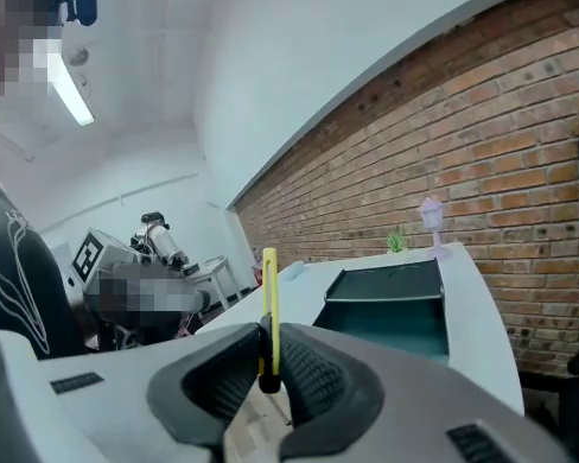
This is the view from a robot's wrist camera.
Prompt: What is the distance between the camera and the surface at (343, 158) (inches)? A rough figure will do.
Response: 34 inches

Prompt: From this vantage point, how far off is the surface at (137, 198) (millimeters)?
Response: 1908 millimeters

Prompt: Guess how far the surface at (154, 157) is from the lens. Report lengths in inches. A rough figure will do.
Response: 80 inches

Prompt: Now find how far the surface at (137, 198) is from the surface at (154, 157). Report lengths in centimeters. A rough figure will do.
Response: 65 centimeters

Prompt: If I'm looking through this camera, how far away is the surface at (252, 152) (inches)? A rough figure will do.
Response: 51 inches

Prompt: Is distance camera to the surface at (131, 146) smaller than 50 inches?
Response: No

